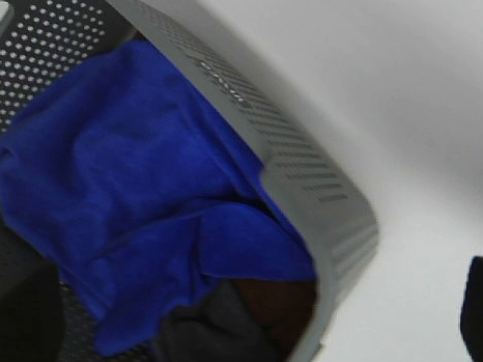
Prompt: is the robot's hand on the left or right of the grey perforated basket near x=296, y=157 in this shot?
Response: left

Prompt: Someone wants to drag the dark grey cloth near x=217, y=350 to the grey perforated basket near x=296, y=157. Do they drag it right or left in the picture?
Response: right

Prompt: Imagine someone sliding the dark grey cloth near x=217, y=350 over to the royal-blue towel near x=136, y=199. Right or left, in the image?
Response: left

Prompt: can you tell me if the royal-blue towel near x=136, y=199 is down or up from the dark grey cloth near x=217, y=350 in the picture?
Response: up

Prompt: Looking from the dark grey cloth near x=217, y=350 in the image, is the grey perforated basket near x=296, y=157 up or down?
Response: up

